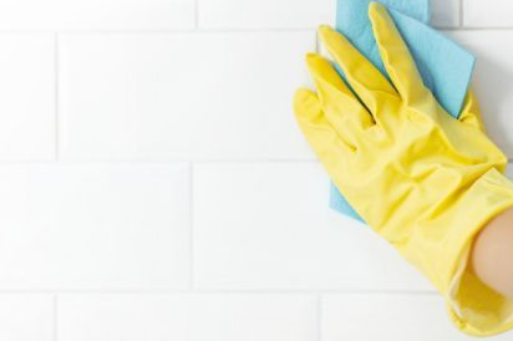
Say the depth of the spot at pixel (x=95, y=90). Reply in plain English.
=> 104.3 cm or so.
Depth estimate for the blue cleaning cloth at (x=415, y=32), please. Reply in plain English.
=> Around 101.2 cm.
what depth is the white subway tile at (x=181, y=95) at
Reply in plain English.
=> Estimated at 104.2 cm.
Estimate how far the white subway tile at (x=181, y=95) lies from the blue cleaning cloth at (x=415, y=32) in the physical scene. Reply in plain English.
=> The distance is about 17.9 cm.
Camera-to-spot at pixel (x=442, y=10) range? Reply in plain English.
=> The camera is 103.5 cm from the spot at pixel (x=442, y=10).
